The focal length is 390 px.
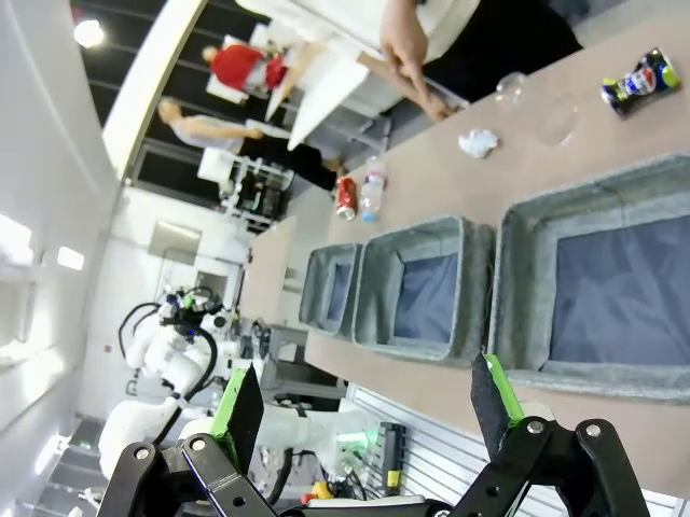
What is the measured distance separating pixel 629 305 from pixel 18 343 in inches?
150.73

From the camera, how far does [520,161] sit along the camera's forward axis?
1.899ft

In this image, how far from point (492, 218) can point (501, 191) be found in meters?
0.048

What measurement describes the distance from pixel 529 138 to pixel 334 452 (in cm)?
88.2

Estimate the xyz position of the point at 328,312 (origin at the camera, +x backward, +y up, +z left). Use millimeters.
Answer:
(-1102, -122, 40)

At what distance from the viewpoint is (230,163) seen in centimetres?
551.6

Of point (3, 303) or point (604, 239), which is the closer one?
point (604, 239)

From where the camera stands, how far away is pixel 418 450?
84.0 centimetres

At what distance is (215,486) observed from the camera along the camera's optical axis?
7.8cm

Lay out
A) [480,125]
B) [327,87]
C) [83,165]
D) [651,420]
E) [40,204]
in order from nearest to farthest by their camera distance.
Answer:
[651,420]
[480,125]
[327,87]
[40,204]
[83,165]

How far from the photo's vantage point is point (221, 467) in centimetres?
8.5

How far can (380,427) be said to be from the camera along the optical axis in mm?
953

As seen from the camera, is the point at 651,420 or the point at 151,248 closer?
the point at 651,420

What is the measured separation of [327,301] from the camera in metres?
1.118

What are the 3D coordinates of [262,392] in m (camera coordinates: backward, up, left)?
(-1.929, -0.631, 0.409)

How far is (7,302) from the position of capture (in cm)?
224.9

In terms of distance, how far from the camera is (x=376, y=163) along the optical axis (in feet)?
3.331

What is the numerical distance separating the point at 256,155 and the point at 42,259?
230.0 cm

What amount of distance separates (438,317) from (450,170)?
0.967 ft

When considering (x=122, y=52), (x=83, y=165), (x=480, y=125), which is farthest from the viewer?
(x=122, y=52)

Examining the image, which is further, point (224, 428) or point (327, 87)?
point (327, 87)

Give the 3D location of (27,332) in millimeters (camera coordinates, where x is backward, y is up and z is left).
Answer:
(-2733, -573, 2854)

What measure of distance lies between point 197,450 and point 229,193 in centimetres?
593.5
